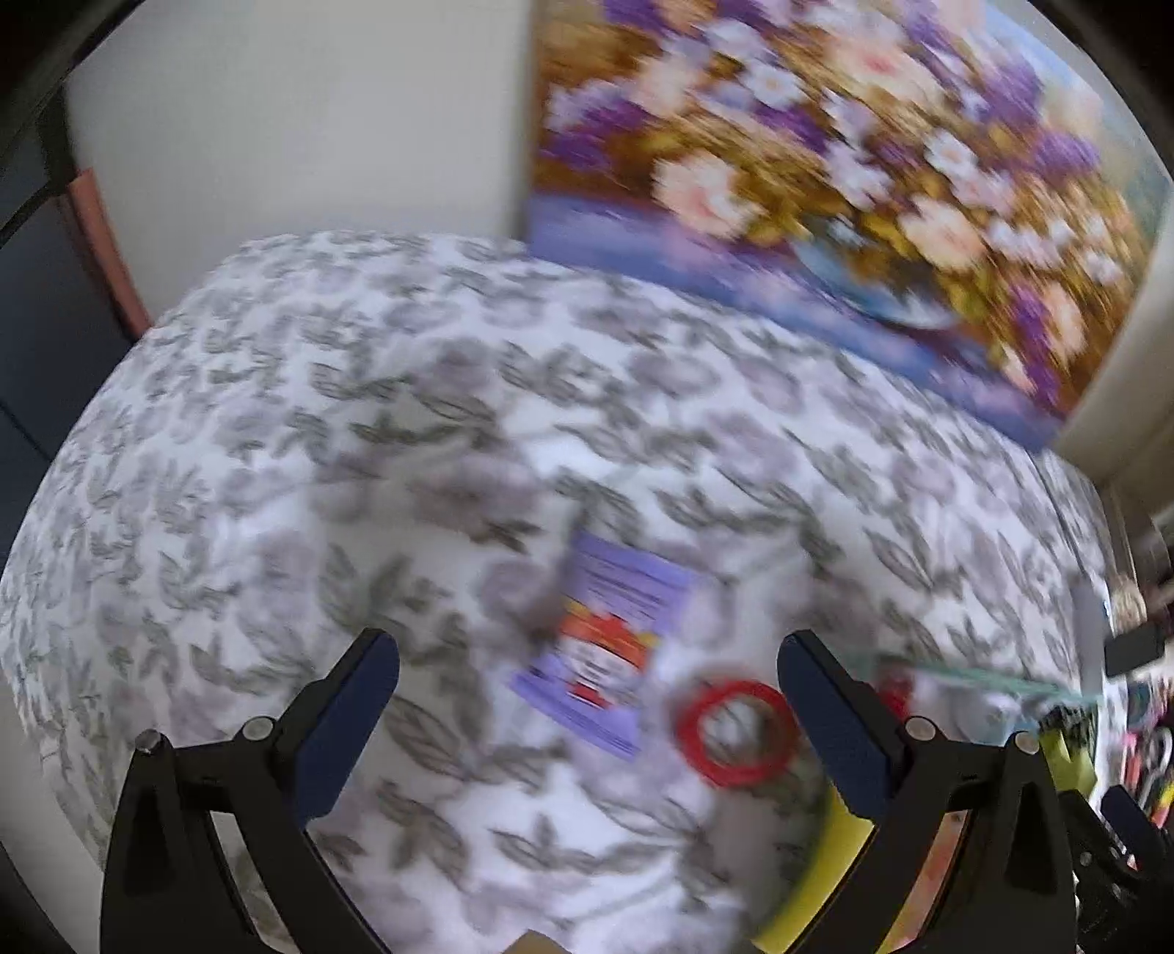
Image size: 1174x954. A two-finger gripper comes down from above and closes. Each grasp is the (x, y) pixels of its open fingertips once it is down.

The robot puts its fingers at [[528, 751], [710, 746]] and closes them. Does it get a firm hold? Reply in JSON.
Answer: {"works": false, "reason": "slips"}

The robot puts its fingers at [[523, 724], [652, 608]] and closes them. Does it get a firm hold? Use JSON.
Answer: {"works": false, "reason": "slips"}

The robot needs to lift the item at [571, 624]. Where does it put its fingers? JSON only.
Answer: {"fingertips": [[542, 608], [677, 663]]}

